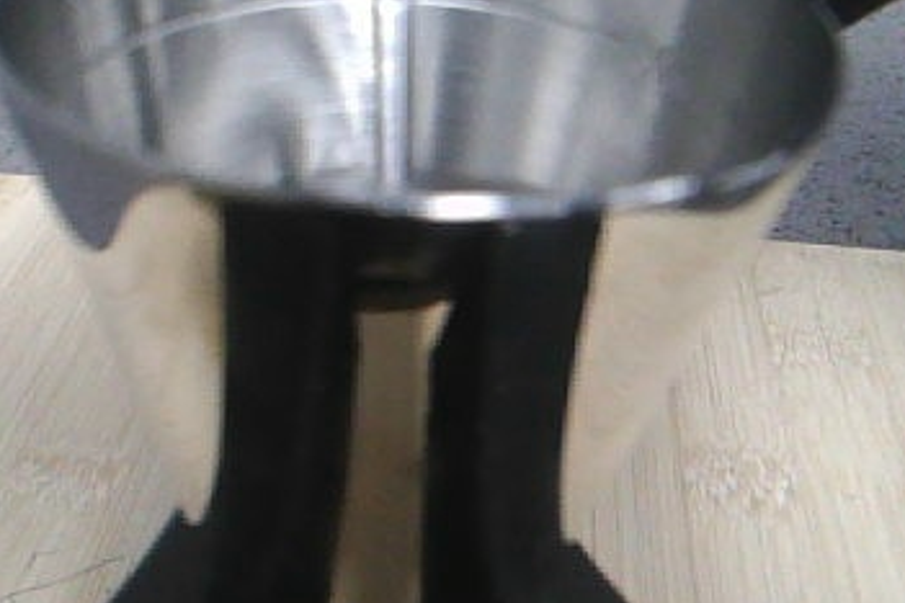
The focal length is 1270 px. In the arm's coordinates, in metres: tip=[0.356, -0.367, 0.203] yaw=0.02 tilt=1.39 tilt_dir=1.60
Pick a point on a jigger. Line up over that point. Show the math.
Jigger: at (393, 369)
Spot straight below the gripper: (363, 552)
Gap right in the image ≈ 0.002 m
Gap up in the image ≈ -0.034 m, after correcting for the viewing angle (in raw pixels, the point is above the landing spot)
Image right, in the arm's axes = (cos(yaw), sin(yaw)) = (cos(0.02), sin(0.02)) = (1.000, 0.020)
Image up, in the arm's axes = (-sin(yaw), cos(yaw)) = (-0.020, 1.000)
Move = gap right × image right + gap up × image up = 0.002 × (1.000, 0.020) + (-0.034) × (-0.020, 1.000) = (0.003, -0.034) m
New position = tip + move = (0.356, -0.367) + (0.003, -0.034) = (0.359, -0.401) m
Length of the move = √(0.003² + (-0.034)²) = 0.034 m
Lined up before the move (within 0.02 m)? 0.034 ≥ 0.02, so no
